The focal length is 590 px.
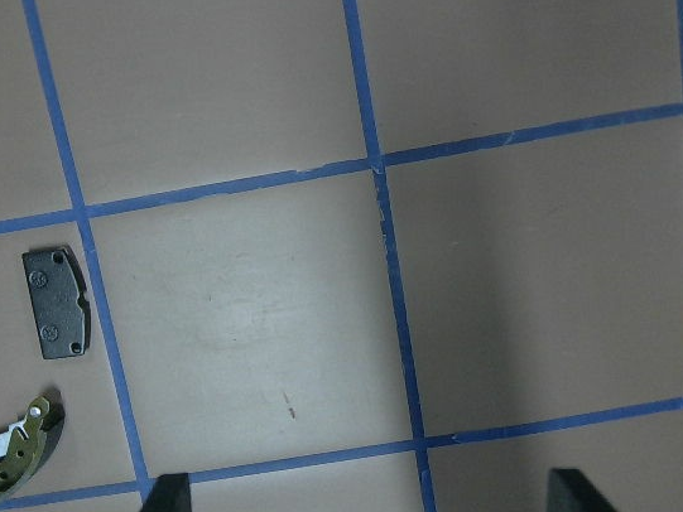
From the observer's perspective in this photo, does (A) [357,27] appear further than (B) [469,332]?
No

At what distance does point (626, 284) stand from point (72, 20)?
0.481 m

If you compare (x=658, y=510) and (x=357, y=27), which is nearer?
(x=357, y=27)

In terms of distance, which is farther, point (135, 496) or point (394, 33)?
point (135, 496)

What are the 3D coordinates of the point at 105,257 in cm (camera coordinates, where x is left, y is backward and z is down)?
(19.3, -47.1, 0.2)

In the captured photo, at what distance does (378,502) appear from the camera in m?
0.502

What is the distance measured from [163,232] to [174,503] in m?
0.365

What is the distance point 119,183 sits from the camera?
463 millimetres

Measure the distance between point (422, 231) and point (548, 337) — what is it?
0.447ft

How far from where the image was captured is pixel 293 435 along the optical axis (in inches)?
19.42

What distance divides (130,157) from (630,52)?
392mm

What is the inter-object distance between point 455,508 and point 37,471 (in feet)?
1.179

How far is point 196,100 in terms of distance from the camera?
1.494ft

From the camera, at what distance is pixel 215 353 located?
1.585 feet

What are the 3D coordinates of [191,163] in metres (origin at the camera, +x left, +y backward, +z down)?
(0.119, -0.462, -0.073)

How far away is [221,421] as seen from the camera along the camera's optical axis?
1.611ft

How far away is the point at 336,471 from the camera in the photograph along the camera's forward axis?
49.7cm

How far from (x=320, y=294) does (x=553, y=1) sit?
0.284 metres

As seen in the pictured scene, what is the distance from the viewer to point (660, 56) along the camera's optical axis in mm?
454

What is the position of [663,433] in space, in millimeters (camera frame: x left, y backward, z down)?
(-269, -495, 149)

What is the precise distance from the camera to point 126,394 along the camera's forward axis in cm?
48.7
